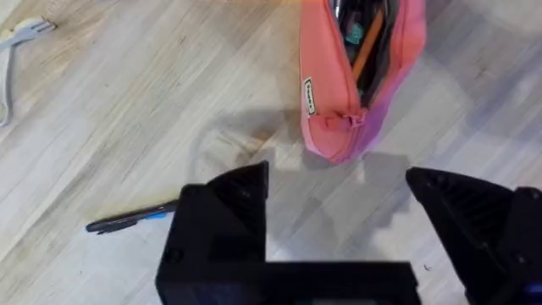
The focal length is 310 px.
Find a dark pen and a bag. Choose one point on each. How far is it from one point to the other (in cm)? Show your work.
Dark pen: at (117, 223), depth: about 34.9 cm
Bag: at (345, 102), depth: about 24.8 cm
Difference across the image: about 26.1 cm
Depth difference = 34.9 - 24.8 = 10.1 cm
Straight-line distance = sqrt(difference across the image^2 + depth difference^2) = sqrt(26.1^2 + 10.1^2) = 28.0 cm
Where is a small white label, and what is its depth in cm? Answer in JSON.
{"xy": [311, 108], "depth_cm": 29.4}
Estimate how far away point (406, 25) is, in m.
0.26
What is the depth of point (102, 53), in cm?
35.2
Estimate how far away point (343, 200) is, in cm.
33.9
